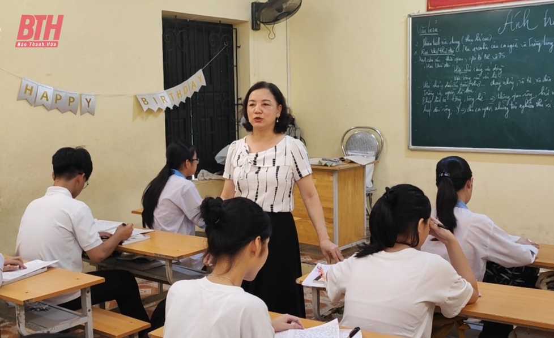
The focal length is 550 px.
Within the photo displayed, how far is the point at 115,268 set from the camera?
11.3 feet

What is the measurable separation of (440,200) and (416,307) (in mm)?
910

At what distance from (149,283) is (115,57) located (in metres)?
1.88

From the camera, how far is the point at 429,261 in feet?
5.91

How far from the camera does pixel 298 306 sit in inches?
104

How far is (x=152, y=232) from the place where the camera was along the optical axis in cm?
325

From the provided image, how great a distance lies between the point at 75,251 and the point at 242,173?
94cm

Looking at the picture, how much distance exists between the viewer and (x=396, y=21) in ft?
17.8

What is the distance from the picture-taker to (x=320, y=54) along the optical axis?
19.9 feet

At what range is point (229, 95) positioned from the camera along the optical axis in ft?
19.4

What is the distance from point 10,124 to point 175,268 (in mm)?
1725

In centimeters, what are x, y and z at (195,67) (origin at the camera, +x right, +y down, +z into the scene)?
(-81, -102, 548)

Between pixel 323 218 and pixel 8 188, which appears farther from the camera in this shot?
pixel 8 188

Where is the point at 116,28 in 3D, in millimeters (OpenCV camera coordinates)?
(-1332, -1174, 4570)

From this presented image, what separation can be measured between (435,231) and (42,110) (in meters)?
3.20

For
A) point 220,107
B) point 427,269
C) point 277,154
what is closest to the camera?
point 427,269

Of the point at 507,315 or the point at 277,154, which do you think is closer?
the point at 507,315

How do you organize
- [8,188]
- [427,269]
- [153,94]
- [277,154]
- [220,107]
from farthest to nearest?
[220,107], [153,94], [8,188], [277,154], [427,269]

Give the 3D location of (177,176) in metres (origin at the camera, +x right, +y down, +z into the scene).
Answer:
(-0.62, 0.05, 3.41)

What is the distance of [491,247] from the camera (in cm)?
253

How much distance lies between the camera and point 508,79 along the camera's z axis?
4.83 metres

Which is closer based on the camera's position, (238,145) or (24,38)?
(238,145)

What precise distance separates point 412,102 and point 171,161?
113 inches
